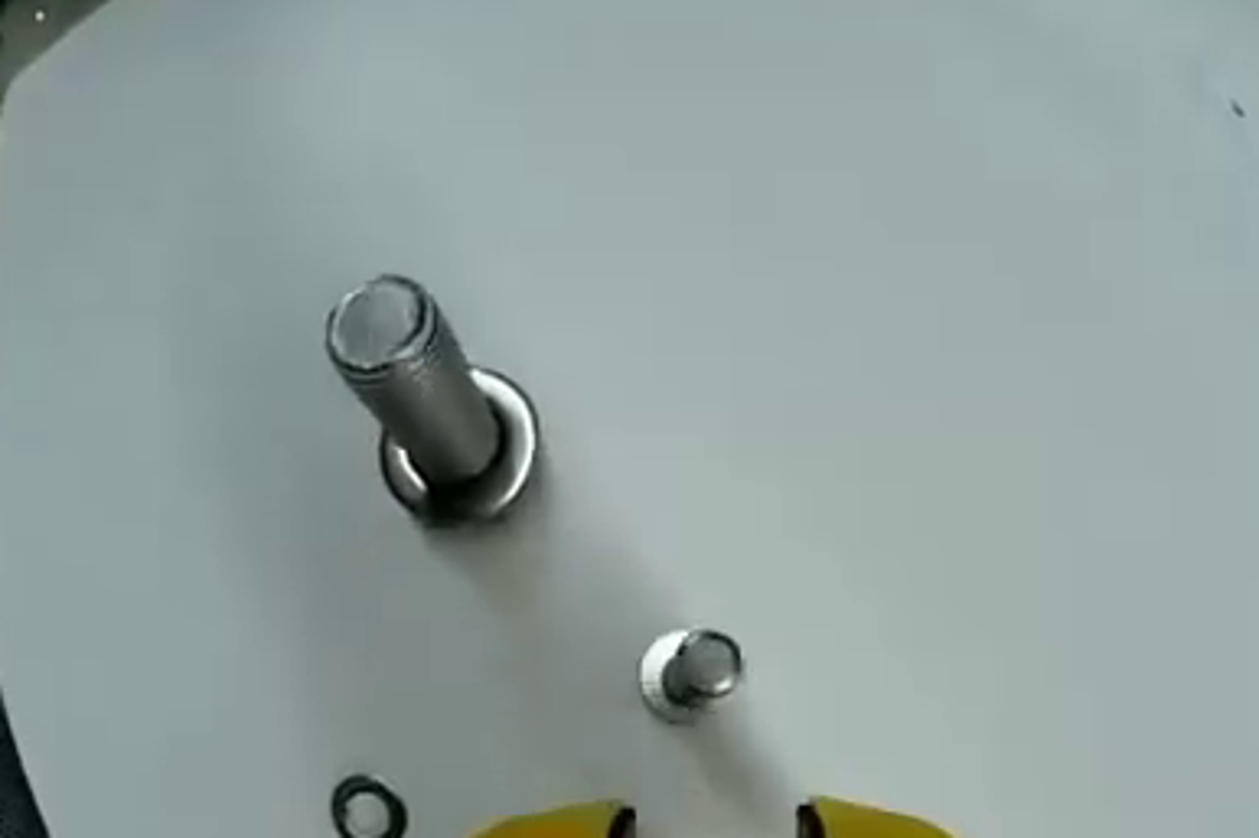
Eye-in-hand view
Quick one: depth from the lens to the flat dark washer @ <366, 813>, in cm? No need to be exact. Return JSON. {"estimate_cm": 13}
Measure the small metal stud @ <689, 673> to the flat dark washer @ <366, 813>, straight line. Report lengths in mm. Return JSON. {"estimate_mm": 81}
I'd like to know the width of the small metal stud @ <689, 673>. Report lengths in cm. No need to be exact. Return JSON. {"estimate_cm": 2}
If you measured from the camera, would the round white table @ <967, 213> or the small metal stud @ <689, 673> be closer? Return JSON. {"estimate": "small metal stud"}
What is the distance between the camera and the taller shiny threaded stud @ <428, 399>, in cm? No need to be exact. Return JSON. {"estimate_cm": 11}
